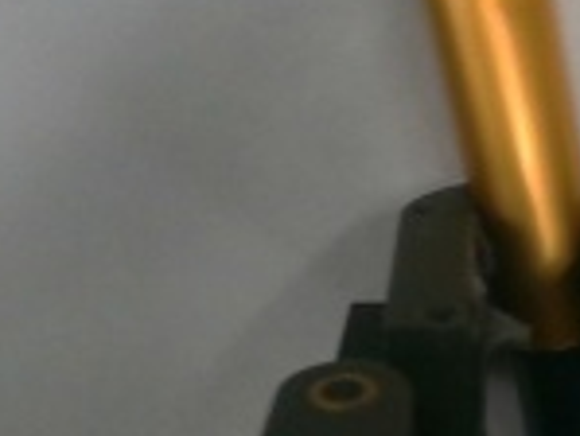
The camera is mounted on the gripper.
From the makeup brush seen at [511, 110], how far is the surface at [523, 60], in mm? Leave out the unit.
5

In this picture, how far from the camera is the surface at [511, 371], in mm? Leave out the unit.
90

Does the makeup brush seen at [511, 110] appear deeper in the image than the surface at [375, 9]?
no

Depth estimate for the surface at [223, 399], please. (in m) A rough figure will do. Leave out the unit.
0.12

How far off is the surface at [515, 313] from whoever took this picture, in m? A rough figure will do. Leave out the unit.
0.09

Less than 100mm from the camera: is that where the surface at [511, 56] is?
yes

